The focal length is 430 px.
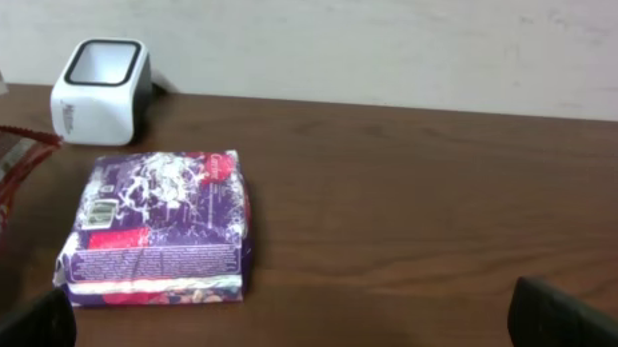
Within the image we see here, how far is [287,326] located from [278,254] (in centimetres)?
6.9

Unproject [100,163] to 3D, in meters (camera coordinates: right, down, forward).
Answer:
(-0.168, -0.008, 0.338)

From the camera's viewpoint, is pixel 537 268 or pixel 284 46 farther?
pixel 284 46

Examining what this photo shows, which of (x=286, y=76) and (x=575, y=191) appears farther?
(x=286, y=76)

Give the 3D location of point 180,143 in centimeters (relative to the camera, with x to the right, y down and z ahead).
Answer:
(-14.5, -3.4, 48.2)

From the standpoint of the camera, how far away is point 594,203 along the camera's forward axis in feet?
1.46

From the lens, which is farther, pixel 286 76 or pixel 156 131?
pixel 286 76

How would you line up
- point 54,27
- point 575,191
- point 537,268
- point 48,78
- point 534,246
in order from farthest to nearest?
point 48,78 > point 54,27 > point 575,191 > point 534,246 > point 537,268

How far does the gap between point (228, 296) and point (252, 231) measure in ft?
0.26

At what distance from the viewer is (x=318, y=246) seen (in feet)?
1.17

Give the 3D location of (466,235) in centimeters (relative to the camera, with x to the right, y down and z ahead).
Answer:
(13.6, 5.4, 38.5)

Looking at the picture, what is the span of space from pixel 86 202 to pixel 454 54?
0.48m

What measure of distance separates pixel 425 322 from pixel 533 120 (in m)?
0.42

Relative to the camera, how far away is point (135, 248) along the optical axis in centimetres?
26.2

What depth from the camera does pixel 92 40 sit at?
1.624 ft

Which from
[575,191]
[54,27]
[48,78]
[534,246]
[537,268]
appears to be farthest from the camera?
[48,78]

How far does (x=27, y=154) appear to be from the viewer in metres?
0.32

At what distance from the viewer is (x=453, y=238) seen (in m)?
0.38

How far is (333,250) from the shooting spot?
0.35 meters

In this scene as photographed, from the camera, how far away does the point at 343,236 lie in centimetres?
36.9

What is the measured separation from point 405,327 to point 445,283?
2.27 inches

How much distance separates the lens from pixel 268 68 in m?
0.59

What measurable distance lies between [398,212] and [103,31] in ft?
1.47
